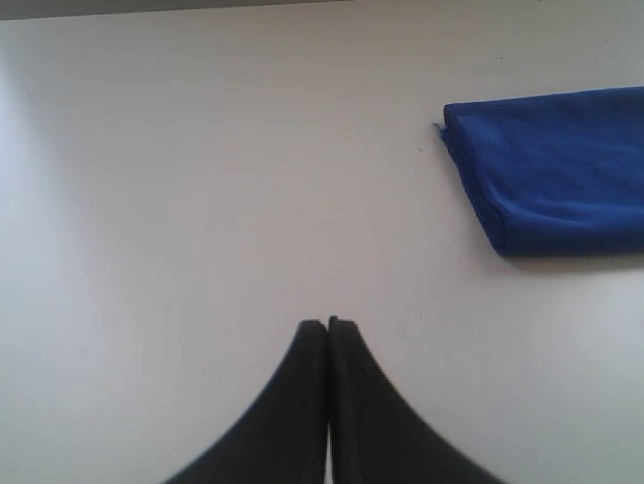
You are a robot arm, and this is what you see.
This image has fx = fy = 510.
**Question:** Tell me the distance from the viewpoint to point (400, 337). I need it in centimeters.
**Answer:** approximately 26.5 centimeters

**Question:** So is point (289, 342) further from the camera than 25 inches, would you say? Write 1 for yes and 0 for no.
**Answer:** 0

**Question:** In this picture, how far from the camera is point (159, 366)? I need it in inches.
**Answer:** approximately 9.9 inches

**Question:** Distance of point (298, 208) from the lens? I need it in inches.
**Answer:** approximately 13.4 inches

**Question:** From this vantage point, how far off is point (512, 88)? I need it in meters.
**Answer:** approximately 0.454 meters

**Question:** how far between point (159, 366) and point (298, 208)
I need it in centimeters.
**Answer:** approximately 13.6 centimeters

